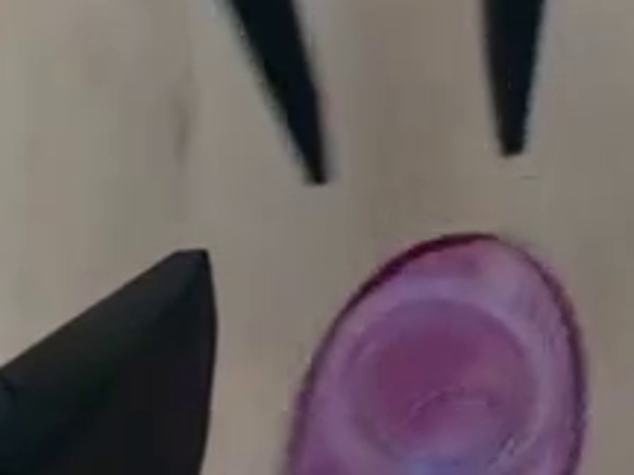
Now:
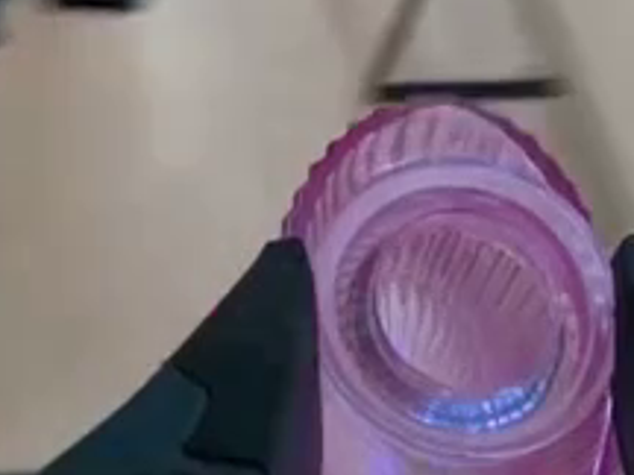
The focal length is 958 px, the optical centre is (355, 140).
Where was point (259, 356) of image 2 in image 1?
on the gripper
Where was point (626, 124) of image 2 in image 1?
out of view
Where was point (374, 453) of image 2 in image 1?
moved
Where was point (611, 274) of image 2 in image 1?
on the gripper
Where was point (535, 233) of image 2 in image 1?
moved
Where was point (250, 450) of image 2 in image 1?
on the gripper
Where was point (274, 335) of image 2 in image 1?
on the gripper
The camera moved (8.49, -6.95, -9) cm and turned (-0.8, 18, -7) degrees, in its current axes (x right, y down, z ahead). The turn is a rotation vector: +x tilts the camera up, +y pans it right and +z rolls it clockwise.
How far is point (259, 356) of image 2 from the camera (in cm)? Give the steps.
Same point in image 1: it moves with the camera, so can't triangulate
Depth by eye: about 7.7 cm
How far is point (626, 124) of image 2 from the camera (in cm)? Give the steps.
Same point in image 1: out of view, so can't triangulate
Depth by eye: about 28.0 cm
